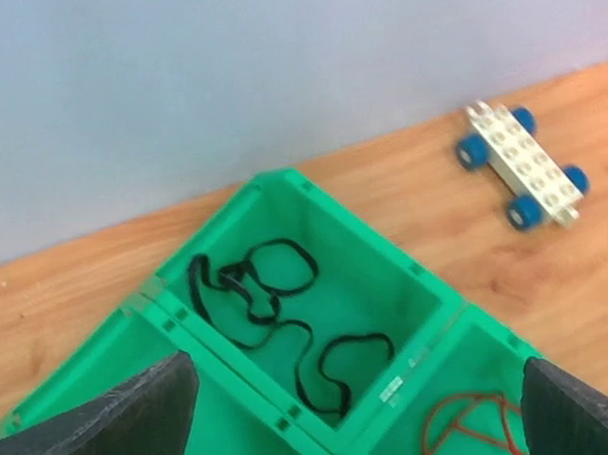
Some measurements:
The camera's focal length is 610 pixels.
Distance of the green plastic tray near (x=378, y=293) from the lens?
16.5 inches

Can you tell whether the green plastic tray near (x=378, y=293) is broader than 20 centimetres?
no

